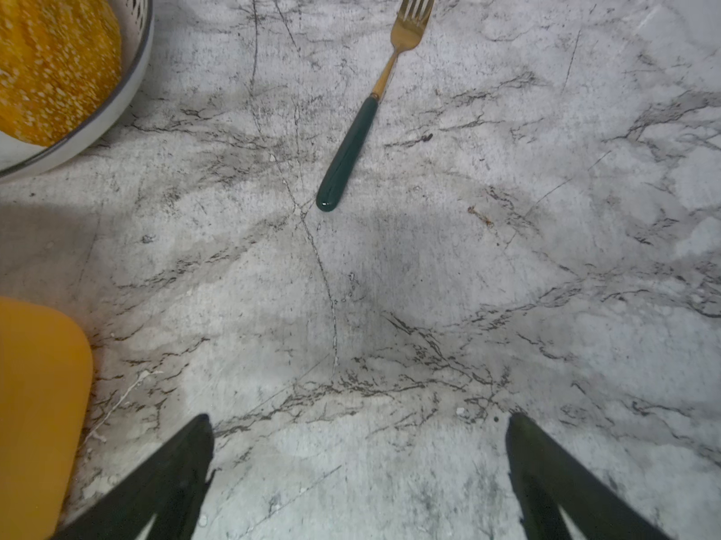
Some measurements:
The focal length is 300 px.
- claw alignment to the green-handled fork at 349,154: 0.9 cm to the left, 5.8 cm up
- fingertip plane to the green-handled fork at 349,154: 14.8 cm
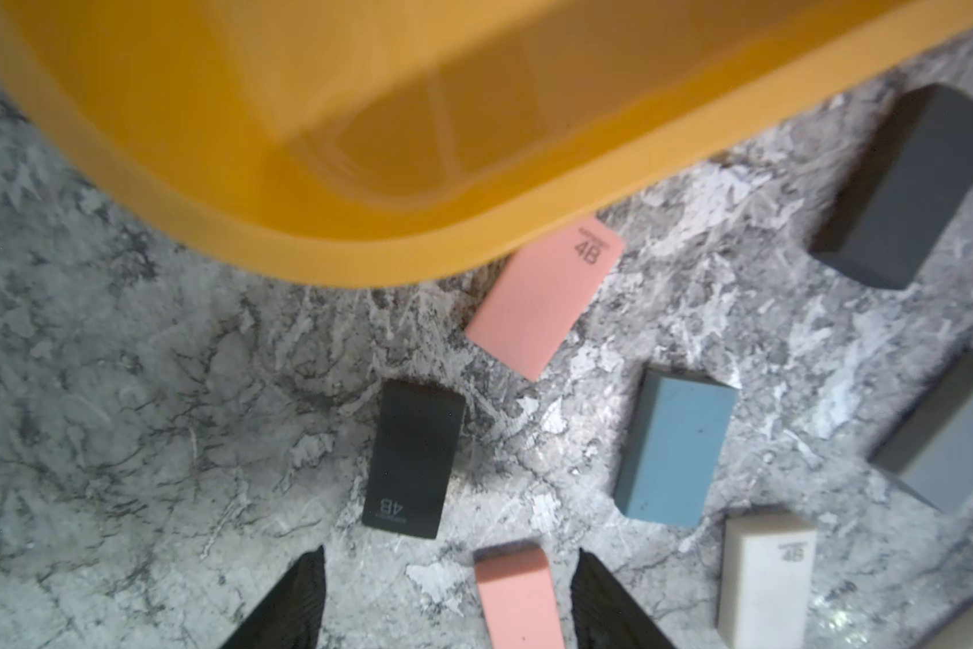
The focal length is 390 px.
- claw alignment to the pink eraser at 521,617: 2.7 cm to the right, 4.4 cm down
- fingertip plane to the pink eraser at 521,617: 1.5 cm
